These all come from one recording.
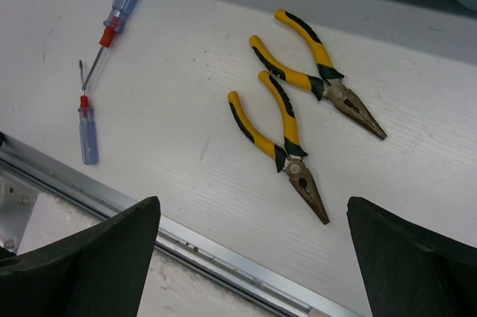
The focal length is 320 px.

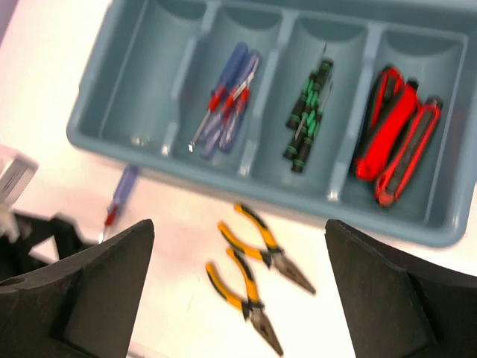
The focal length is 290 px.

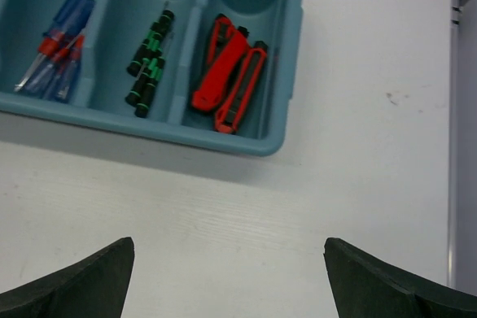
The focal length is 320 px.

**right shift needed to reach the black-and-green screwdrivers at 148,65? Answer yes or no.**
No

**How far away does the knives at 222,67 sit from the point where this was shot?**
Approx. 43 centimeters

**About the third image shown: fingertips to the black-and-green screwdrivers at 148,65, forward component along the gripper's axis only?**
Approx. 36 centimeters

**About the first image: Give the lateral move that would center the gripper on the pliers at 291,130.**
4 centimeters to the right

